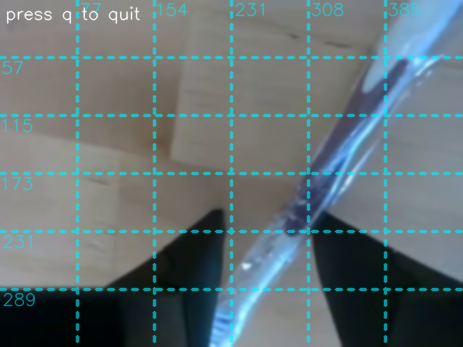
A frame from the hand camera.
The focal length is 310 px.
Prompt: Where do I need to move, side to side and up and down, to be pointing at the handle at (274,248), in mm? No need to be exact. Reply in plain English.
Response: 1 mm to the right and 8 mm down.

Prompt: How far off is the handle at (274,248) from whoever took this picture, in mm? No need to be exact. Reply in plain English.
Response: 111 mm from the camera.

